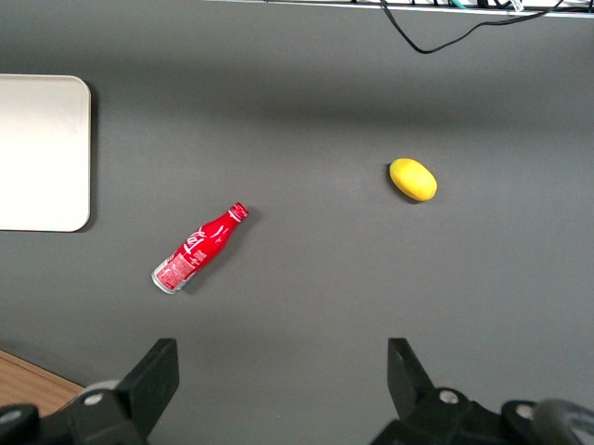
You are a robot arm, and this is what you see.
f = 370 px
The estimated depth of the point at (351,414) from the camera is 63.5 centimeters.
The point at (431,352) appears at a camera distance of 62.8 centimeters.
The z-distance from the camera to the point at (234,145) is 59.9 centimeters.
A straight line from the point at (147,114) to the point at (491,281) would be 62.5 centimeters long.
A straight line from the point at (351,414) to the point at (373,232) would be 31.8 centimeters long.
